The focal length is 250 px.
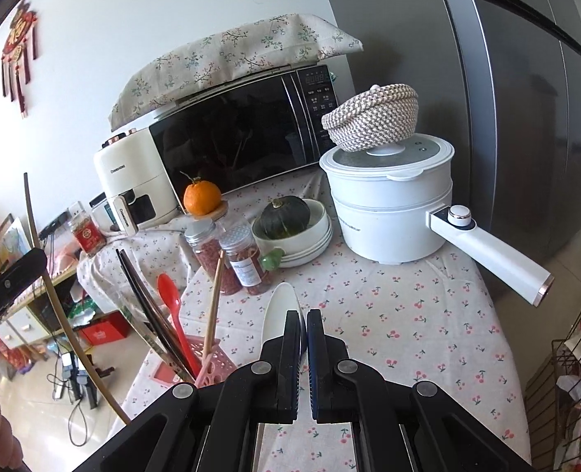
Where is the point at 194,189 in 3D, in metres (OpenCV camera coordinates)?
(-0.198, -0.098, 0.495)

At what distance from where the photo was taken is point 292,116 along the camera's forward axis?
54.4cm

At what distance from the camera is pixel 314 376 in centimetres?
7.5

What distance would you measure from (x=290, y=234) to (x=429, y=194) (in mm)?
255

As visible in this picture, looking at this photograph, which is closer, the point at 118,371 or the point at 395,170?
the point at 395,170

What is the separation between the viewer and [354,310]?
365 mm

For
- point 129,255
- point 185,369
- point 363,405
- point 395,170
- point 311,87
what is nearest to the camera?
point 363,405

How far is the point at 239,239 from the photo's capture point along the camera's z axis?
0.404 metres

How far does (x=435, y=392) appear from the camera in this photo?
0.057 metres

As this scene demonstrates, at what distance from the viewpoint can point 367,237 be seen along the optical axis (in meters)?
0.402

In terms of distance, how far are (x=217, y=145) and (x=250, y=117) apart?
0.326ft

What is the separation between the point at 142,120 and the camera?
660mm

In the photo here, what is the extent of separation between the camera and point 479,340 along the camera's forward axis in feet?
0.802

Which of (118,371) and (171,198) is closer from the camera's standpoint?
(171,198)

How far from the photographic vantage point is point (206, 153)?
55.8 cm

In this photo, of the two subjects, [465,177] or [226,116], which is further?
[226,116]

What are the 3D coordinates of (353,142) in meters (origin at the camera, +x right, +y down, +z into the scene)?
(0.097, -0.147, 0.372)

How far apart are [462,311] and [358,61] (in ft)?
2.564

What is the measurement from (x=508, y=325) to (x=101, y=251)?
124.6 centimetres

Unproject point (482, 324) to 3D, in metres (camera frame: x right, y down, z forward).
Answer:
(0.263, 0.117, 0.260)

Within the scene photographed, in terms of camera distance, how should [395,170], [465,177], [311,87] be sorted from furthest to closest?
[311,87], [465,177], [395,170]

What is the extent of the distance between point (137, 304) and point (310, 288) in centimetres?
61.4

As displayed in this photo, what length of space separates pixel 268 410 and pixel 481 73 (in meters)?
0.511
